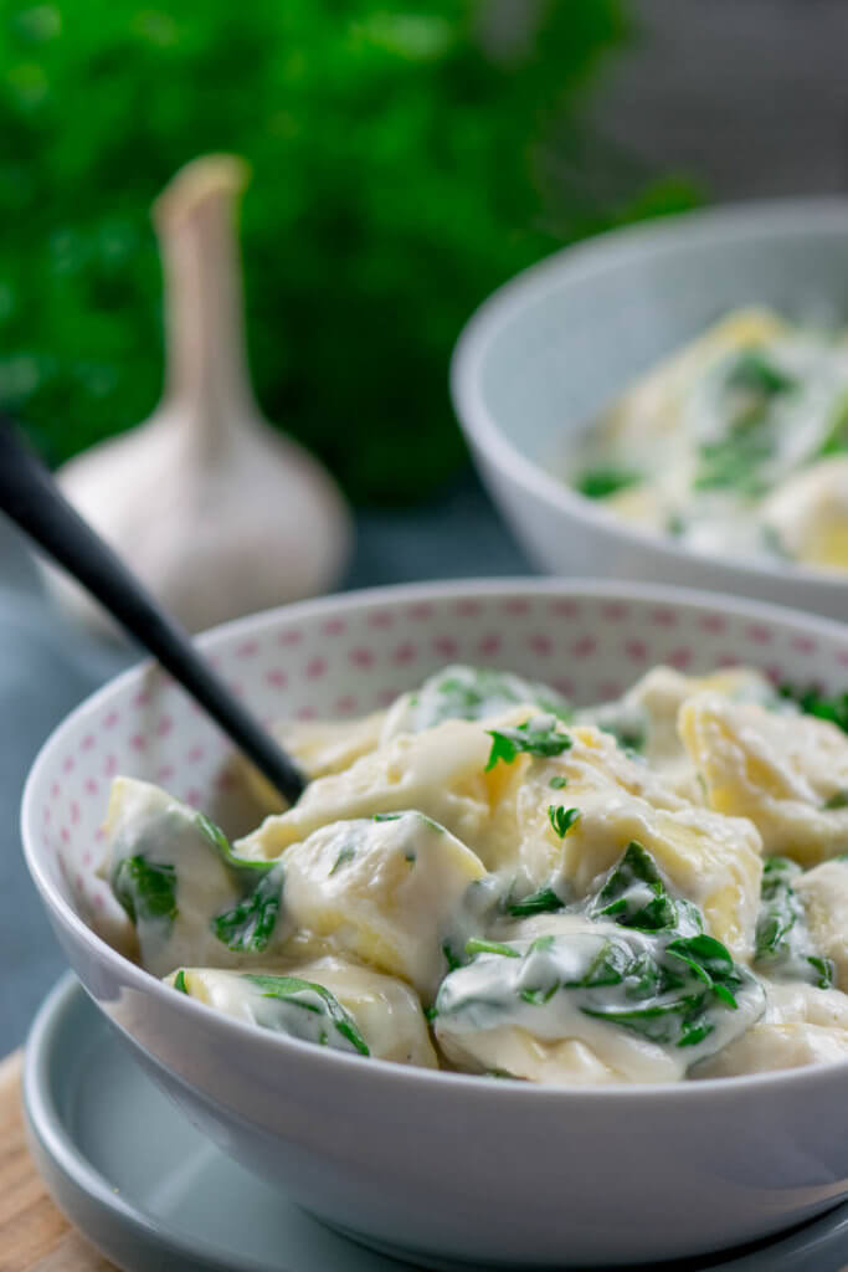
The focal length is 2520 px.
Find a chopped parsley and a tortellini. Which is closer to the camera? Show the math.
Chopped parsley: at (527, 740), depth ~ 36.2 cm
Tortellini: at (313, 1009), depth ~ 32.7 cm
Compare the depths: 32.7 < 36.2
Closer to the camera: tortellini
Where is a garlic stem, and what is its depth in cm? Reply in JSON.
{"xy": [205, 303], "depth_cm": 60.0}
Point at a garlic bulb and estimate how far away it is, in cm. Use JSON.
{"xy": [209, 445], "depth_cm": 62.1}
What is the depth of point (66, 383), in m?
0.674
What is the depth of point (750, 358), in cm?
58.6
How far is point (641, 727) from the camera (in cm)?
40.5
